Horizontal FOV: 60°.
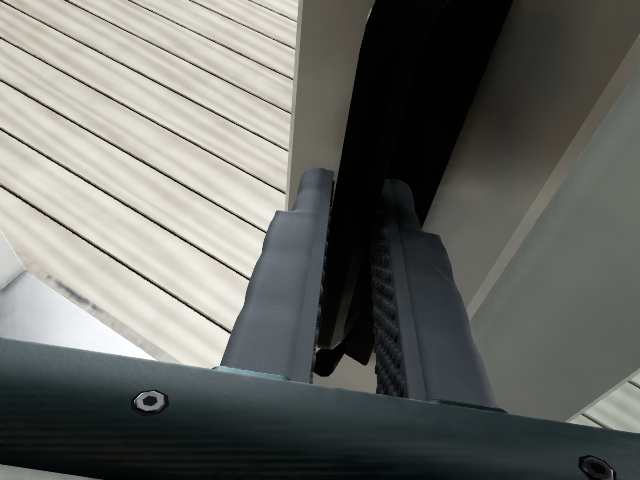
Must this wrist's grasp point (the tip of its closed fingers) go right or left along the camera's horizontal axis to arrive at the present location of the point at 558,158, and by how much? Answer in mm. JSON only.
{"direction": "right", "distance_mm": 69}

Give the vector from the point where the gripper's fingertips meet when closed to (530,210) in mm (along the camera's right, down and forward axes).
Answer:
(68, 2, 2)

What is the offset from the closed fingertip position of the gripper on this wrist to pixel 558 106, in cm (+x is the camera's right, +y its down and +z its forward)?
(6.3, -2.9, -3.3)

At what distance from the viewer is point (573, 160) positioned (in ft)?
0.622

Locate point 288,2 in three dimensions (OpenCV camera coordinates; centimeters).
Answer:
(-11.8, -88.7, 207.0)

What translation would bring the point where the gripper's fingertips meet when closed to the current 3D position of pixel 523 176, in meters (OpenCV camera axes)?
(0.061, -0.009, -0.007)

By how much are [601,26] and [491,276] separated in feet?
0.400

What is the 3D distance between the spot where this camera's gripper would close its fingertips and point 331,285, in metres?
0.035

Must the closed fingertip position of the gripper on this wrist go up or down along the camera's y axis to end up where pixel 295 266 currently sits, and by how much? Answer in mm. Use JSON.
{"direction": "down", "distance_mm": 20}

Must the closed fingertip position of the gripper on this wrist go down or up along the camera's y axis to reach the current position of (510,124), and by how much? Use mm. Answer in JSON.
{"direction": "up", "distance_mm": 26}

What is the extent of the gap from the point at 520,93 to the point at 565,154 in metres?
0.026

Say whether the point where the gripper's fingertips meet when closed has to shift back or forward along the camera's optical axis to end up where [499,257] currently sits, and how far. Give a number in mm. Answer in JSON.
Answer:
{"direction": "forward", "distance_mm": 28}

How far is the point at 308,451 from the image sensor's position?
0.223 feet

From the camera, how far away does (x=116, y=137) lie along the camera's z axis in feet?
5.202

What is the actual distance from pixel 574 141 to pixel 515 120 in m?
0.020

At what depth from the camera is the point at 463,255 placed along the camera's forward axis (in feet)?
0.807

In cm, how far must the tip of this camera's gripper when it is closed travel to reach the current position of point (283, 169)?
138.3

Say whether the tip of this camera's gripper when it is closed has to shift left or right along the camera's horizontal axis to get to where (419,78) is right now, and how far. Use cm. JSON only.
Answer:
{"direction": "right", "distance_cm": 2.2}

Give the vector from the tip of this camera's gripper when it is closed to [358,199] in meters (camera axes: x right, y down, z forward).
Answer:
(0.000, 0.001, -0.031)

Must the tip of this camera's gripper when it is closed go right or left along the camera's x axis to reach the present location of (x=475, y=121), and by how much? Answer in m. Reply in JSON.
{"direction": "right", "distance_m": 0.043}
